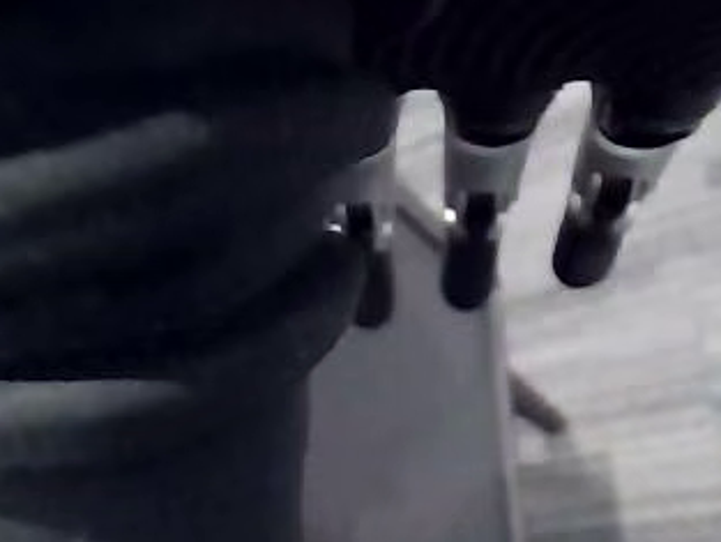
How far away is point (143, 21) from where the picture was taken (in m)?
0.05

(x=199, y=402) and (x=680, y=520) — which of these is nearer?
(x=199, y=402)

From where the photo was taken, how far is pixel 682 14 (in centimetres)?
8.0

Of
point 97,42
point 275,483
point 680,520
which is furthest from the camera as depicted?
point 680,520

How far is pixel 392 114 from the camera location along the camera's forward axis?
3.03 inches

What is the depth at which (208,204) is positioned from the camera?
0.172 ft

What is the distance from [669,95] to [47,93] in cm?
8.1

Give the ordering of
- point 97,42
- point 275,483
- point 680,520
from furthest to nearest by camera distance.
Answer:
point 680,520, point 275,483, point 97,42

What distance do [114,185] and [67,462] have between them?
0.90 inches

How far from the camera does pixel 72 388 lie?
0.06 m

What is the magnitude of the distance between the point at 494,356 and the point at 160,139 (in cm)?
43.7

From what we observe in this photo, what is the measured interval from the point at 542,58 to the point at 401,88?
0.060 feet

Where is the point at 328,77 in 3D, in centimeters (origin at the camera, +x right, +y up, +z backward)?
(-0.2, 1.4, -5.5)

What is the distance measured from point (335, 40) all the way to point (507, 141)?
0.257ft

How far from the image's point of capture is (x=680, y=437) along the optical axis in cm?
58.2

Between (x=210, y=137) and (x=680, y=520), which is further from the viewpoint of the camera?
(x=680, y=520)

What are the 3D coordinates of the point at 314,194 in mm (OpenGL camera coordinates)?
(-4, 6, -62)

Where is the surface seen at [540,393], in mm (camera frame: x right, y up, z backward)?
(179, -122, -677)

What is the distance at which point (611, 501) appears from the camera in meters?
0.60

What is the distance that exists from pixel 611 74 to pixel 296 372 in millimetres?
57

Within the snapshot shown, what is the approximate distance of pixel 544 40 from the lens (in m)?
0.08

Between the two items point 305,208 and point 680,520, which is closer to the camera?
point 305,208

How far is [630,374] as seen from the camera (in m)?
0.63
